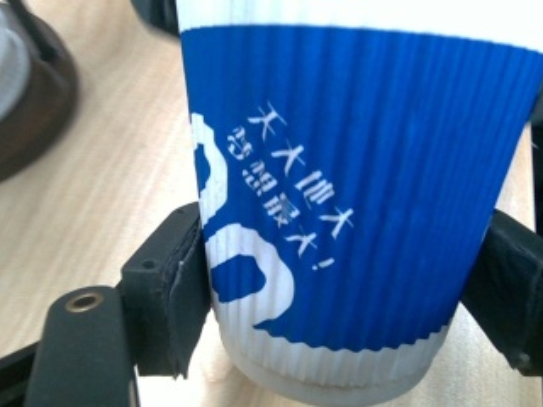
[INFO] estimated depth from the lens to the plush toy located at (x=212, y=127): Not visible
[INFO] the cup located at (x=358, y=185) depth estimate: 5.3 cm
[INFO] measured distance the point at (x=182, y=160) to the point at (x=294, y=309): 12.3 cm
